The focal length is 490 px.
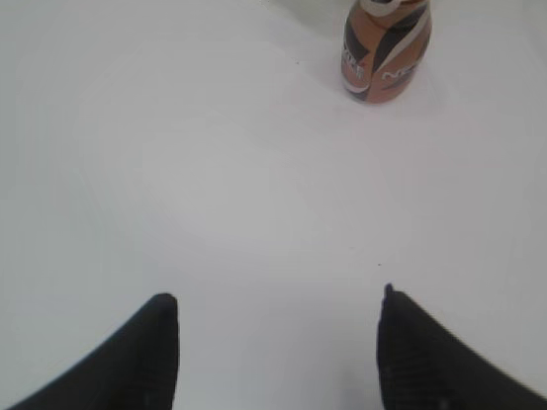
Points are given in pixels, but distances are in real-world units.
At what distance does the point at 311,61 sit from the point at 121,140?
174 millimetres

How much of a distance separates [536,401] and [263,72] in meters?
0.367

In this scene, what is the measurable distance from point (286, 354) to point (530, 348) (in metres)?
0.179

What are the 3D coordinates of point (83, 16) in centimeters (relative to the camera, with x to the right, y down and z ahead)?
(-16.8, -16.7, 43.2)

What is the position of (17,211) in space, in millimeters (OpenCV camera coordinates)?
(-216, 6, 412)

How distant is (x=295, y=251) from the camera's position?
1.270 feet

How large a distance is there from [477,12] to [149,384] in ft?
1.339

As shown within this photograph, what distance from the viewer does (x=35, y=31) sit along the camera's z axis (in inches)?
17.07

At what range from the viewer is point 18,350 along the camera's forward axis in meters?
0.396

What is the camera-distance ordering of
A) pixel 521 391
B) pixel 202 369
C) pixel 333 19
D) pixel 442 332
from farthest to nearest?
pixel 333 19
pixel 202 369
pixel 442 332
pixel 521 391

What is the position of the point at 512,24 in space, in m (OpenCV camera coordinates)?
(0.193, -0.146, 0.397)

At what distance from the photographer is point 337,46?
16.04 inches

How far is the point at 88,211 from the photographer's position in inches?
16.01

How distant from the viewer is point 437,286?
14.72 inches

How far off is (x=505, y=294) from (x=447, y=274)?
44 millimetres

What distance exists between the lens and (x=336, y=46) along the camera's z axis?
1.337 ft

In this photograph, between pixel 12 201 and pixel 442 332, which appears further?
pixel 12 201

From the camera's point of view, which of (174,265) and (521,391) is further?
(174,265)

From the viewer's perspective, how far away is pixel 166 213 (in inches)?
15.77

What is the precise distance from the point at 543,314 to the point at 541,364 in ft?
0.116

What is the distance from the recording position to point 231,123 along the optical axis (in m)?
0.406

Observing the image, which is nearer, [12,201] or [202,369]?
[202,369]

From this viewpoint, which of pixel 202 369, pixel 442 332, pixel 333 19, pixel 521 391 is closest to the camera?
pixel 521 391
